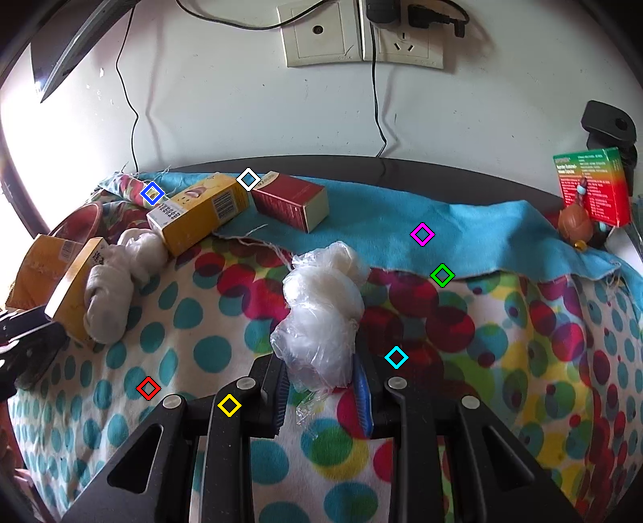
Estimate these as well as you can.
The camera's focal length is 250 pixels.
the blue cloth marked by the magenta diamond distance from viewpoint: 17.3 cm
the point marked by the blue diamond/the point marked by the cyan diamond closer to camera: the point marked by the cyan diamond
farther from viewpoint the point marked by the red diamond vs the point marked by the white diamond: the point marked by the white diamond
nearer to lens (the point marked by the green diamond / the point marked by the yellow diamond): the point marked by the yellow diamond
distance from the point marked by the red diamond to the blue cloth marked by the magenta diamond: 22.0 cm
